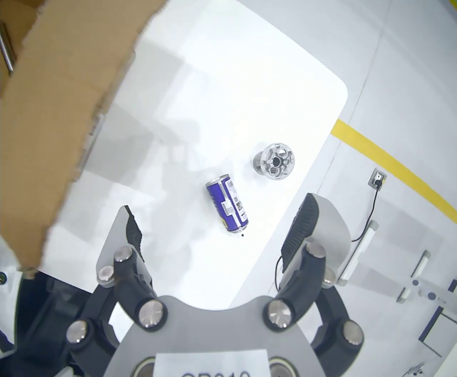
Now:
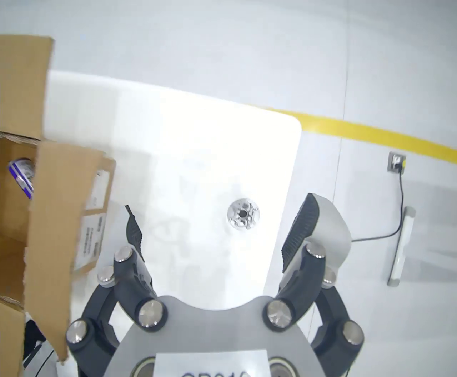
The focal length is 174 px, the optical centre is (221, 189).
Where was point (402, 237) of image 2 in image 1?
[361, 245]
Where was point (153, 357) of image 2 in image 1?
on the gripper
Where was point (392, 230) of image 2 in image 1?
[354, 237]
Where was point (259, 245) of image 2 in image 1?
[271, 204]
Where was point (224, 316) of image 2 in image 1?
on the gripper
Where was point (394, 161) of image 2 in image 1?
[376, 177]
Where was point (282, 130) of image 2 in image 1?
[329, 92]
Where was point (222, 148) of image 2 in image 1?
[265, 87]
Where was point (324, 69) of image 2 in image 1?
[347, 70]
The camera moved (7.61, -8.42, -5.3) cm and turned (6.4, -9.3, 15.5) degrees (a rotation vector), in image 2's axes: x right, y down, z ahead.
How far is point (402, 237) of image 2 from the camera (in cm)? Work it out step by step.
In image 1: (361, 245)
Lens distortion: too large to triangulate
Estimated depth ≈ 91.1 cm
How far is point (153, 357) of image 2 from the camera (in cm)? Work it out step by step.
In image 1: it moves with the camera, so can't triangulate
Estimated depth ≈ 4.9 cm
